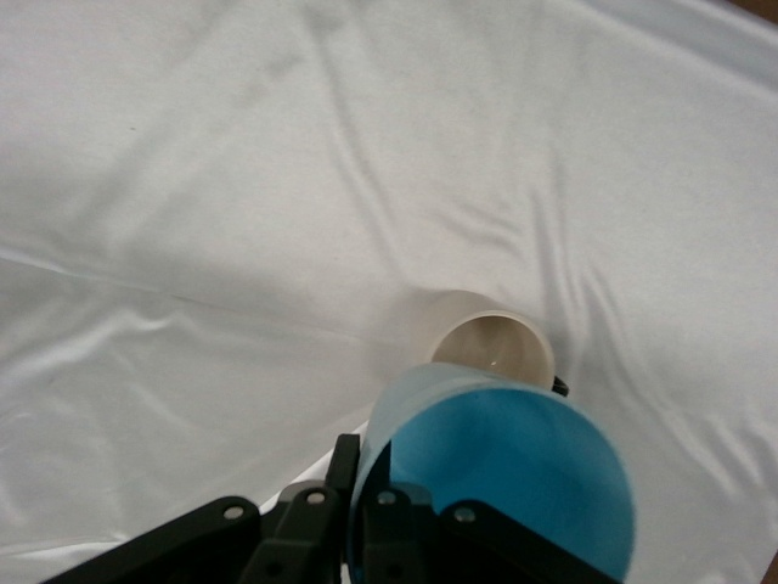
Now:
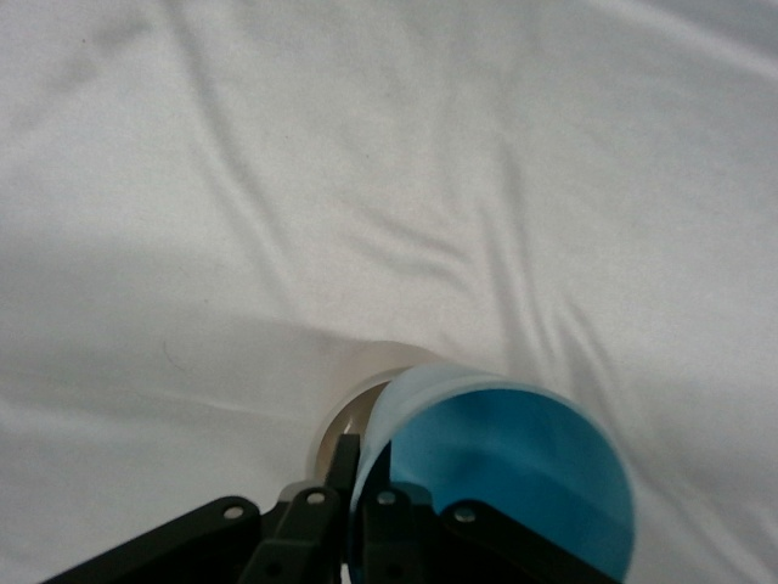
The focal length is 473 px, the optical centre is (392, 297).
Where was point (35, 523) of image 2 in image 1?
[220, 405]
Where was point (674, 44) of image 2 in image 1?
[689, 72]
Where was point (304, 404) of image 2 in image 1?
[400, 332]
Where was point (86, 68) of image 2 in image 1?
[259, 90]
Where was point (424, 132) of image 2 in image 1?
[496, 139]
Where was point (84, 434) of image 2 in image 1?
[252, 348]
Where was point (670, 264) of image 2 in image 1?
[669, 240]
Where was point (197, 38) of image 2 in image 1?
[337, 67]
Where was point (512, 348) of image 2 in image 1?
[548, 298]
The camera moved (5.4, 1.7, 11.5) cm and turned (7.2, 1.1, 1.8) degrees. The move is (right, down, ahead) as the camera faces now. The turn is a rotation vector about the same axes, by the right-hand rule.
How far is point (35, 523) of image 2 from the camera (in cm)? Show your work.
Same point in image 1: (220, 405)
Lens distortion: small
Corrected for the turn = (220, 405) rotated by (-7.2, -1.1, -1.8) degrees = (207, 477)
Parallax in x = 207 - 35 = 172 px
Pixels from centre = 207 - 392 = -185 px
Depth = (focal length * move right - pixels from centre * move ahead) / parallax = (473 * 5.4 - (-185) * 11.5) / 172 = (2554.2 - (-2127.5)) / 172 = 4681.7 / 172 = 27.2 cm
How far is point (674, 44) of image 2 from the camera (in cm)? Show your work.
Same point in image 1: (689, 72)
Lens distortion: small
Corrected for the turn = (689, 72) rotated by (-7.2, -1.1, -1.8) degrees = (656, 135)
Parallax in y = 135 - 44 = 91 px
Pixels from centre = 135 - 297 = -162 px
Depth = (focal length * move down - pixels from centre * move ahead) / parallax = (473 * 1.7 - (-162) * 11.5) / 91 = (804.1 - (-1863)) / 91 = 2667.1 / 91 = 29.3 cm
